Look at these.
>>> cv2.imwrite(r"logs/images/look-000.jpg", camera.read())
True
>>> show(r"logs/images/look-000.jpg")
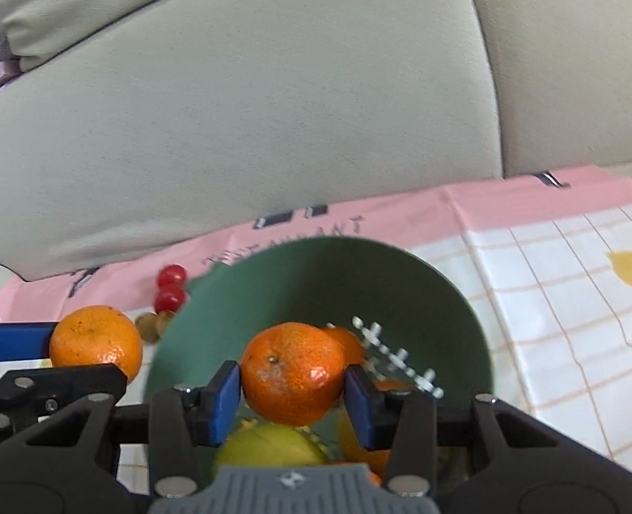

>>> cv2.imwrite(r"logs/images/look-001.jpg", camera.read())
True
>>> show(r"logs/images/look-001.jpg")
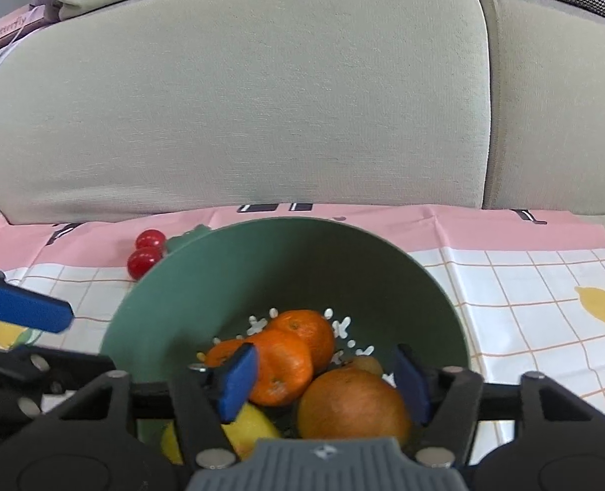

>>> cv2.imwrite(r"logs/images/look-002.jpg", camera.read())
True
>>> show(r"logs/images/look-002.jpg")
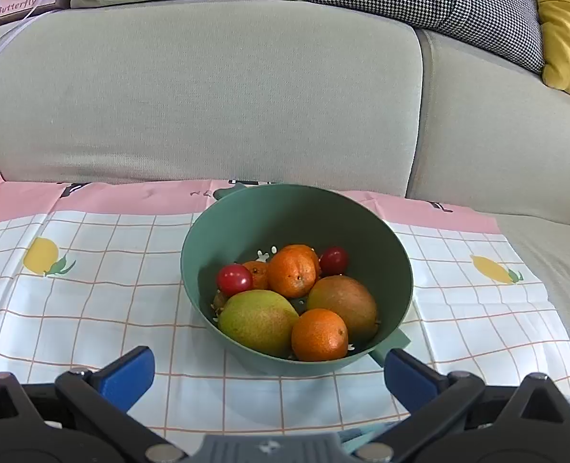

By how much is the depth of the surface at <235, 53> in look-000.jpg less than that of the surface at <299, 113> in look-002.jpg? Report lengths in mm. 140
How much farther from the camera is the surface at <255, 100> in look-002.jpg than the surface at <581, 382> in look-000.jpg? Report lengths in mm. 298
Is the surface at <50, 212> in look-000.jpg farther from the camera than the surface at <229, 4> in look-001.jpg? Yep
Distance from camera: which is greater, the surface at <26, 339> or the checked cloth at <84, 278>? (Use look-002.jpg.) checked cloth at <84, 278>
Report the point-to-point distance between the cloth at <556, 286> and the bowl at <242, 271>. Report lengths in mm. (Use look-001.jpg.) 272
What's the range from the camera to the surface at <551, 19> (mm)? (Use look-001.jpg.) 343
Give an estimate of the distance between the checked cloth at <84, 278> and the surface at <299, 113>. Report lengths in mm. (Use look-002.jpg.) 376
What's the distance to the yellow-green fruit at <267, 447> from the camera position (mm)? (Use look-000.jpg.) 196
